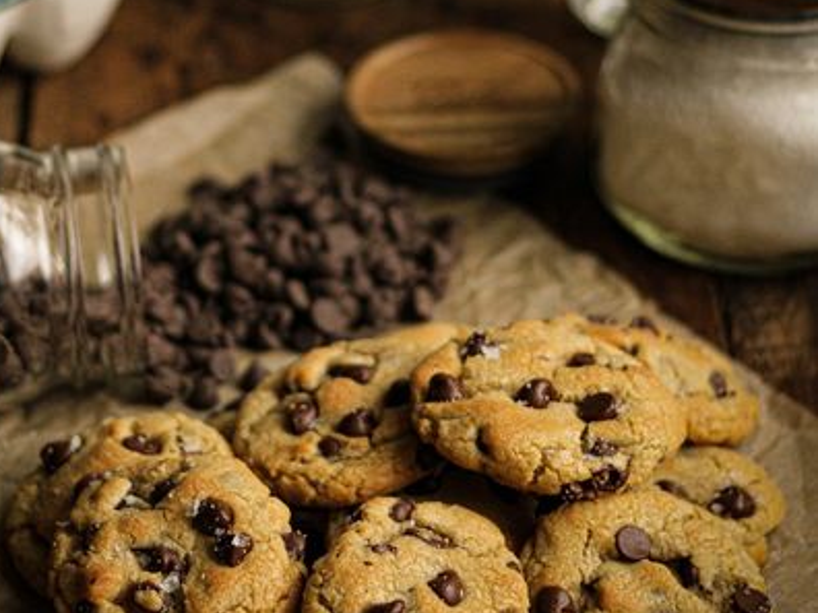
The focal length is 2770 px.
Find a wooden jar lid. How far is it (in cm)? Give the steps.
Pixel: (461, 102)
Opposite edges: (345, 102), (577, 98)
Apparent size = √((577 - 345)² + (102 - 98)²) = 232 px
True size ≈ 8.1 cm
Distance from the camera = focal length × true size / apparent size = 2770 × 8.1 / 232 = 96.7 cm
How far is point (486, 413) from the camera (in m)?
0.788
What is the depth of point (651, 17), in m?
0.888
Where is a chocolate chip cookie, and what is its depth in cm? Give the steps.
Pixel: (546, 409)
Opposite edges: (412, 382), (682, 434)
Apparent size = √((682 - 412)² + (434 - 382)²) = 275 px
True size ≈ 7.9 cm
Distance from the camera = focal length × true size / apparent size = 2770 × 7.9 / 275 = 79.6 cm
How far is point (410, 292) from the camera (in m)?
0.901
